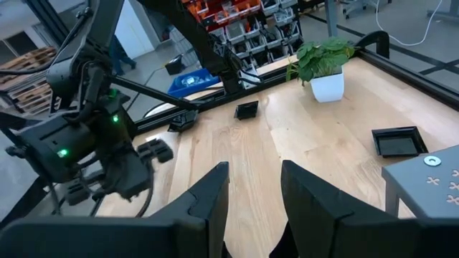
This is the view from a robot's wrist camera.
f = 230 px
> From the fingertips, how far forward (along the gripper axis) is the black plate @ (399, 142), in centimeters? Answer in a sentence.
The fingertips would come level with the black plate @ (399, 142) after a forward move of 24.4 centimeters.
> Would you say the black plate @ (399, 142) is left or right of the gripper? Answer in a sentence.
With the gripper as reference, the black plate @ (399, 142) sits to the right.
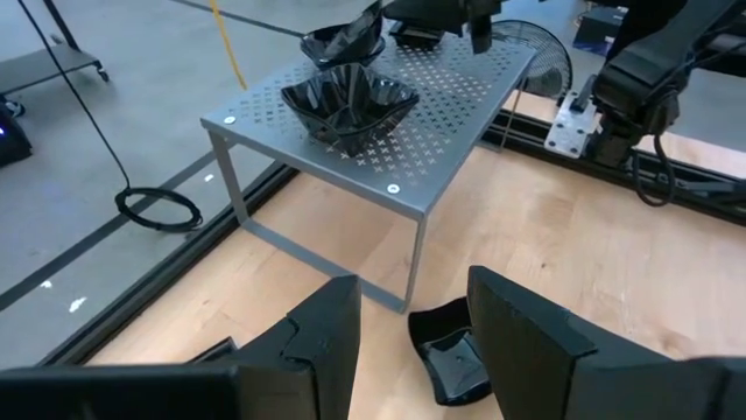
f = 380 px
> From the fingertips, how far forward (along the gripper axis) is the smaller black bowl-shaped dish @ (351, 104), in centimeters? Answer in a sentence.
The fingertips would come level with the smaller black bowl-shaped dish @ (351, 104) after a forward move of 26.9 centimeters.
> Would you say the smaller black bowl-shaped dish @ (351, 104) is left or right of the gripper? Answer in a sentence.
With the gripper as reference, the smaller black bowl-shaped dish @ (351, 104) sits to the left.
